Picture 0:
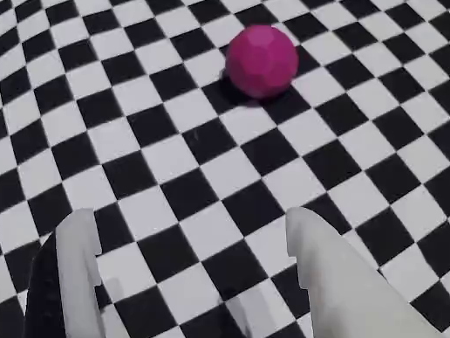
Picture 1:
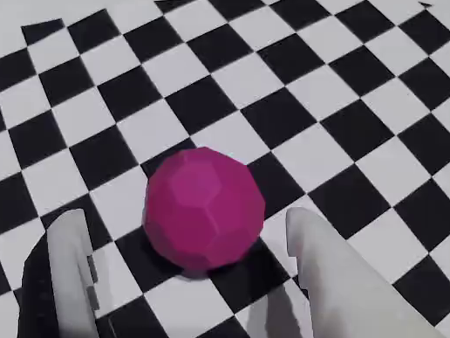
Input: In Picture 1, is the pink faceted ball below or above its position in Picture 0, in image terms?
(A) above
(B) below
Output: B
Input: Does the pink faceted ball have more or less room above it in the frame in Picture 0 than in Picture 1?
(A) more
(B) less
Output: B
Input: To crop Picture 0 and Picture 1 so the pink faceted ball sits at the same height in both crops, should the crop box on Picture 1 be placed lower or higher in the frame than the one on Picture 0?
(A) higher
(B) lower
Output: B
